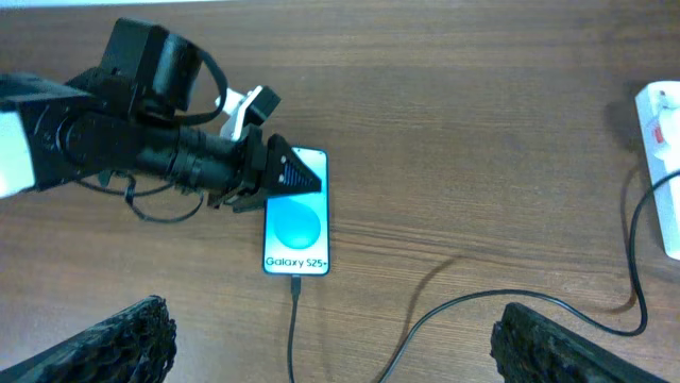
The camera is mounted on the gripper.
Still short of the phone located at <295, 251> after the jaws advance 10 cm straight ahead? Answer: yep
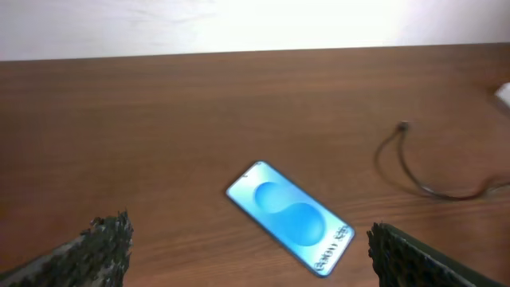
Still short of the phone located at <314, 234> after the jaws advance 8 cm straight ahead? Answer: yep
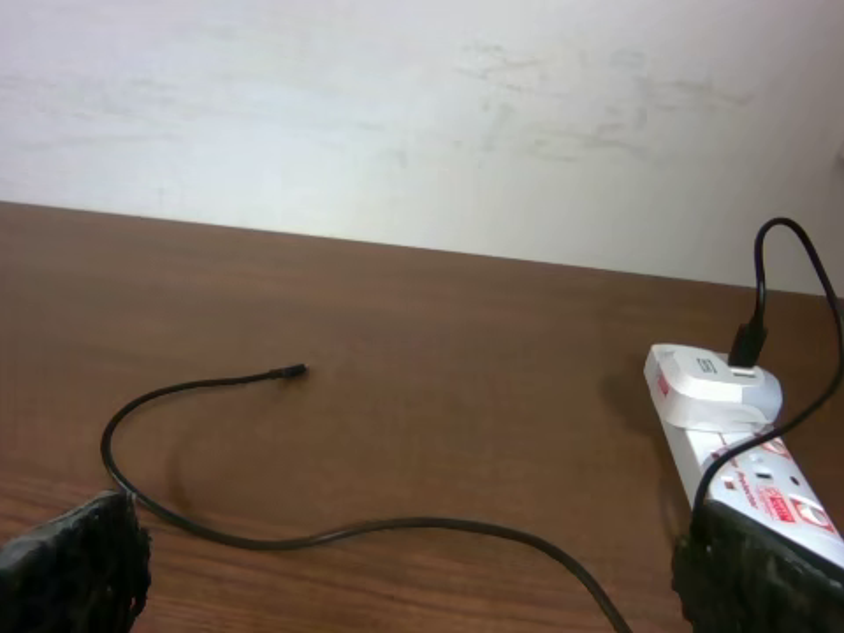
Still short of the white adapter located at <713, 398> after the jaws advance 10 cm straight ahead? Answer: yep
